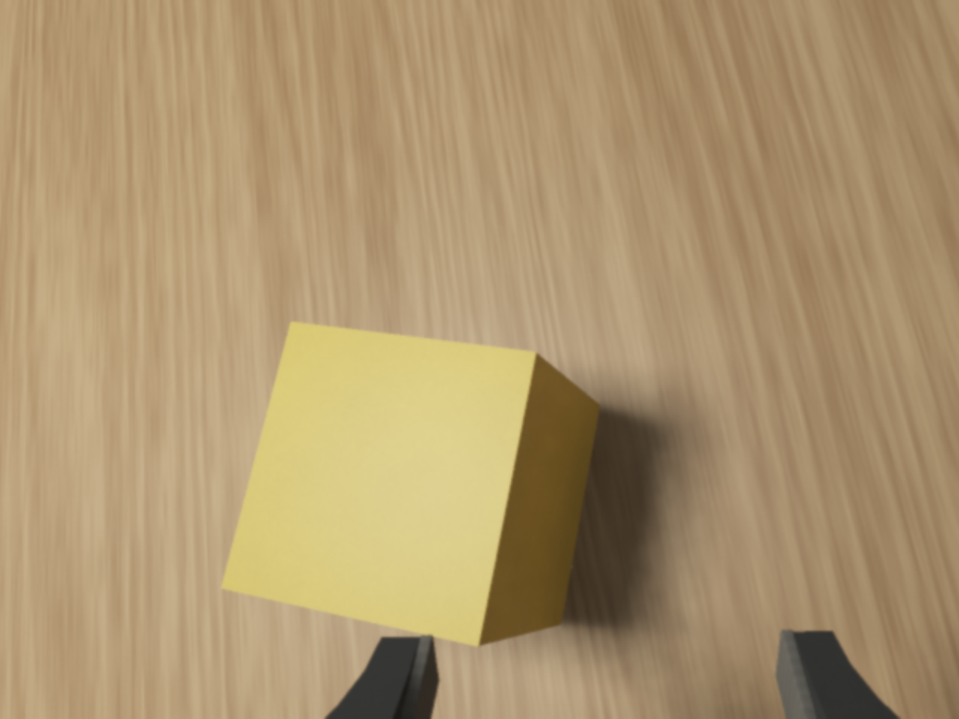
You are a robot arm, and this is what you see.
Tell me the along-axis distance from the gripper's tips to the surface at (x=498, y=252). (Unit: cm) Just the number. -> 12.3
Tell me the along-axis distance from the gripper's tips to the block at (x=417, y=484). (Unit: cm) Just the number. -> 3.7
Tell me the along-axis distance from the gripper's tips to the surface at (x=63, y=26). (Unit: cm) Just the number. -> 21.7
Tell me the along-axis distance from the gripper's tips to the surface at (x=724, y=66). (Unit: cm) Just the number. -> 14.4
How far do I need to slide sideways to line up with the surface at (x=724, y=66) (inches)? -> right: 1.3
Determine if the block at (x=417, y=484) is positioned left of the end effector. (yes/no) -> Yes
